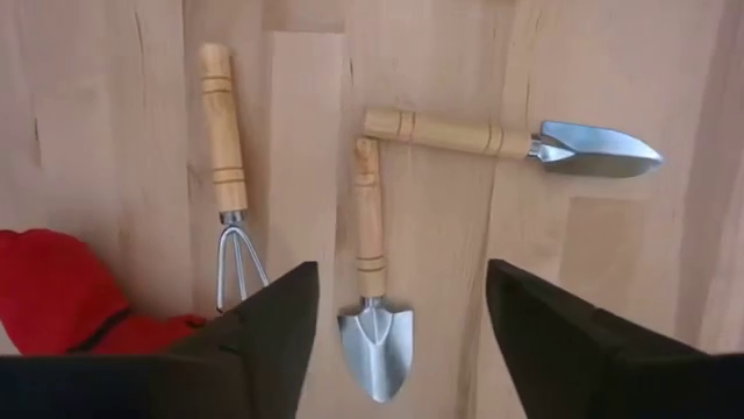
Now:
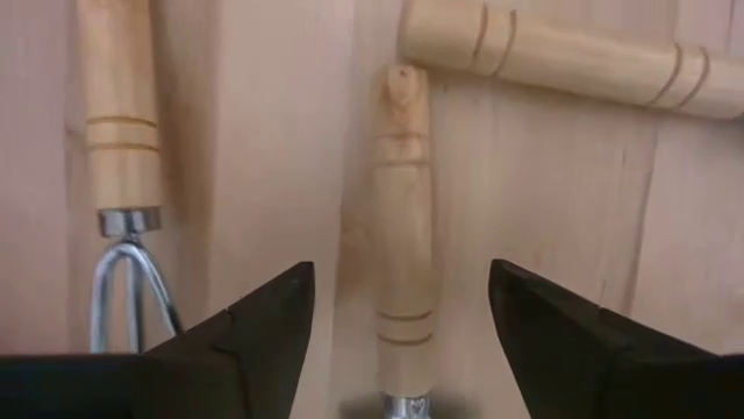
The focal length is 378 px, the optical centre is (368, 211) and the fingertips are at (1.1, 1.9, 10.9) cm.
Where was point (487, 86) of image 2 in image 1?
[408, 145]
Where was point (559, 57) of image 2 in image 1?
[437, 134]
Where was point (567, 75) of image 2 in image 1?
[442, 142]
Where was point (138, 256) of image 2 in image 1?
[239, 233]
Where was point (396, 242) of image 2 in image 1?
[363, 223]
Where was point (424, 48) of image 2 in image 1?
[373, 132]
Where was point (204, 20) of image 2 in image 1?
[261, 109]
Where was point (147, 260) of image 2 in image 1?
[243, 234]
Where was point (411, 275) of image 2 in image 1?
[371, 238]
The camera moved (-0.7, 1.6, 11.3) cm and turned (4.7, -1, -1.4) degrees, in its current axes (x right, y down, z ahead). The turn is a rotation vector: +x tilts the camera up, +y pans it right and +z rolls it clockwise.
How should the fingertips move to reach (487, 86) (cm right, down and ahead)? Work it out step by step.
Same point in image 1: (408, 145)
Lens distortion: small
With the camera's turn undone = (408, 145) rotated by (-4.7, 1, 1.4) degrees = (415, 178)
Disparity in y = 178 - 86 = 92 px
Pixels from centre = 178 - 211 = -33 px
Depth = (focal length × move down - pixels from centre × move ahead) / disparity = (378 × 1.6 - (-33) × 11.3) / 92 = (604.8 - (-372.9)) / 92 = 977.7 / 92 = 10.6 cm
Right of the camera = (x - centre x) × depth / focal length = (487 - 368) × 10.6 / 378 = 3.3 cm
Down from the camera = (y - centre y) × depth / focal length = (86 - 211) × 10.6 / 378 = -3.5 cm
Offset = (right, down, depth) - fingertips = (3.3, -3.5, 10.6) - (1.1, 1.9, 10.9) = (2.2, -5.4, -0.3) cm
Is that point where the fingertips would close? no
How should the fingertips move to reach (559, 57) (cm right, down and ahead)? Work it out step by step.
Same point in image 1: (437, 134)
Lens distortion: small
With the camera's turn undone = (437, 134) rotated by (-4.7, 1, 1.4) degrees = (444, 167)
Disparity in x = 444 - 559 = -115 px
Pixels from centre = 444 - 368 = 76 px
Depth = (focal length × move right - pixels from centre × move ahead) / disparity = (378 × (-0.7) - 76 × 11.3) / (-115) = (-264.6 - 858.8) / (-115) = -1123.4 / (-115) = 9.8 cm
Right of the camera = (x - centre x) × depth / focal length = (559 - 368) × 9.8 / 378 = 5.0 cm
Down from the camera = (y - centre y) × depth / focal length = (57 - 211) × 9.8 / 378 = -4.0 cm
Offset = (right, down, depth) - fingertips = (5.0, -4.0, 9.8) - (1.1, 1.9, 10.9) = (3.9, -5.9, -1.1) cm
Is that point where the fingertips would close? no
